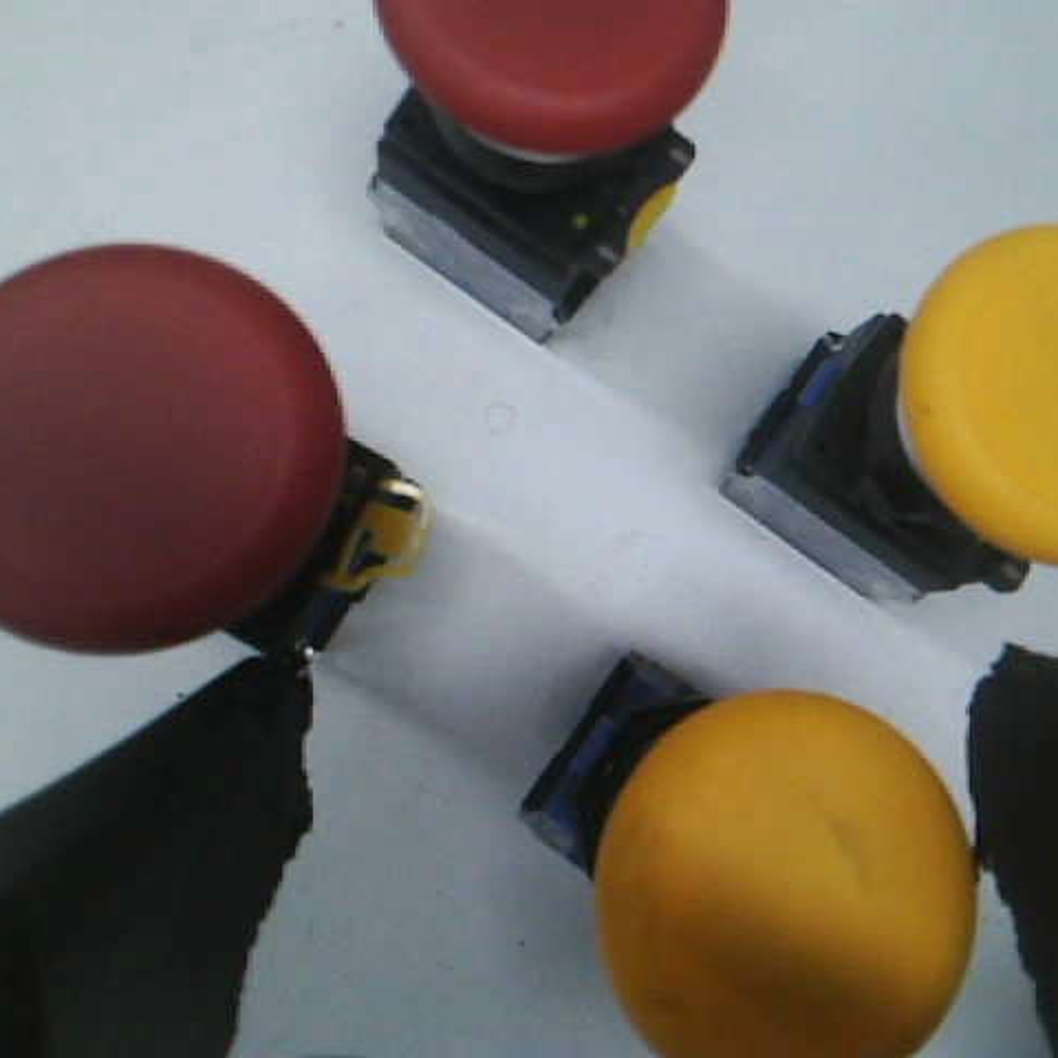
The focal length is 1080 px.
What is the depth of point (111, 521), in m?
0.097
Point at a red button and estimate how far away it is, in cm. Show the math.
Location: (146, 424)
Edges: (144, 247), (144, 649)
Size in the image = 649 - 247 = 402 px
Physical size: about 3.7 cm
Depth = focal length * physical size / size in the image = 1080 * 3.7 / 402 = 9.9 cm
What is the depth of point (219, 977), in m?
0.093
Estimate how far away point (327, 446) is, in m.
0.103
